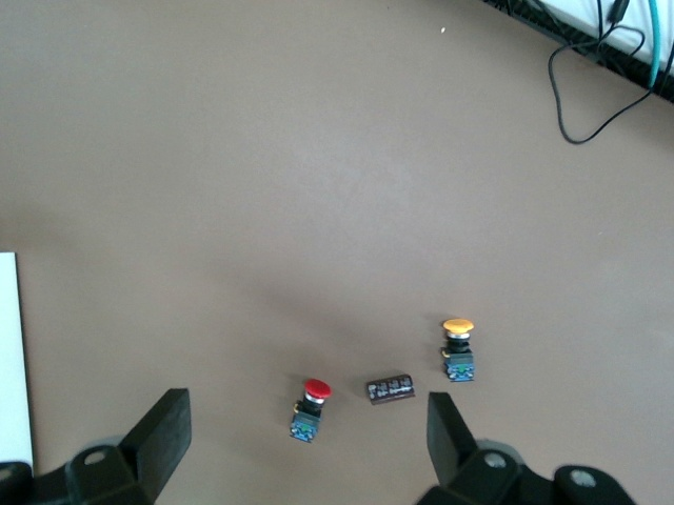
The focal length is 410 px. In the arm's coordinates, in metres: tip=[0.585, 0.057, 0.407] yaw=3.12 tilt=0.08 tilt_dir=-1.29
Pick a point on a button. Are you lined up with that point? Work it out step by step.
Button: pixel (308, 408)
Going straight down, the gripper lands at: (336, 285)
Error right in the picture ≈ -0.041 m
Error up in the picture ≈ -0.166 m
Picture right, in the arm's axes = (cos(yaw), sin(yaw)) = (cos(3.12), sin(3.12)) = (-1.000, 0.022)
Picture up, in the arm's axes = (-sin(yaw), cos(yaw)) = (-0.022, -1.000)
Move = error right · picture right + error up · picture up = -0.041 · (-1.000, 0.022) + (-0.166) · (-0.022, -1.000) = (0.045, 0.165) m
New position = tip + move = (0.585, 0.057) + (0.045, 0.165) = (0.630, 0.222) m
Distance to move = √(0.045² + 0.165²) = 0.171 m
Lined up (within 0.02 m)? 0.171 ≥ 0.02, so no
